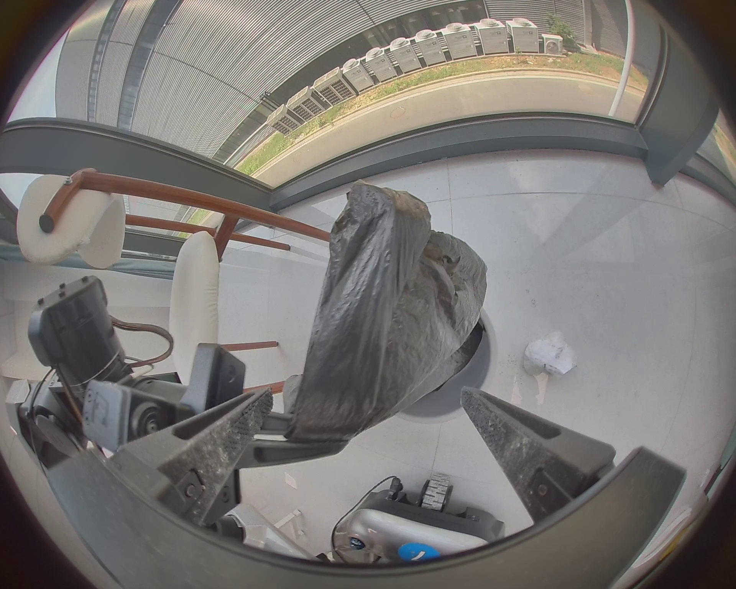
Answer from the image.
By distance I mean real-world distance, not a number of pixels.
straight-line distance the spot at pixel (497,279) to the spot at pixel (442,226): 19.8 centimetres.
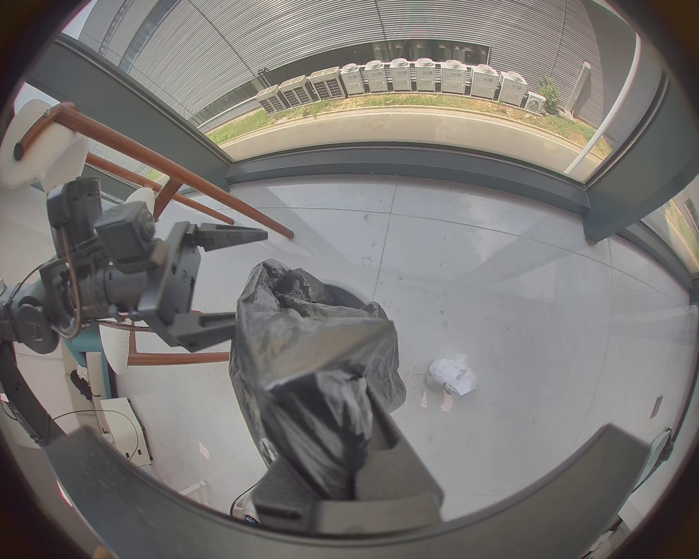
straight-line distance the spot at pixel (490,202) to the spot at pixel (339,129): 50.9 centimetres.
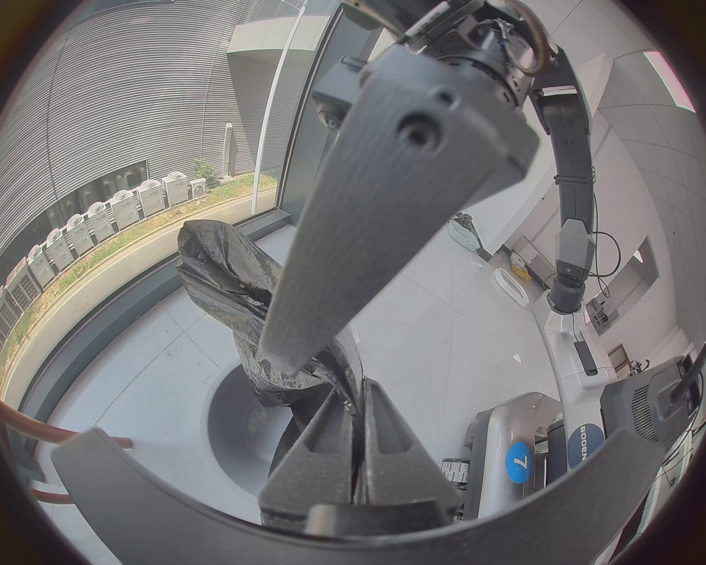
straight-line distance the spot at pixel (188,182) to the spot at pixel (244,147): 22.3 centimetres.
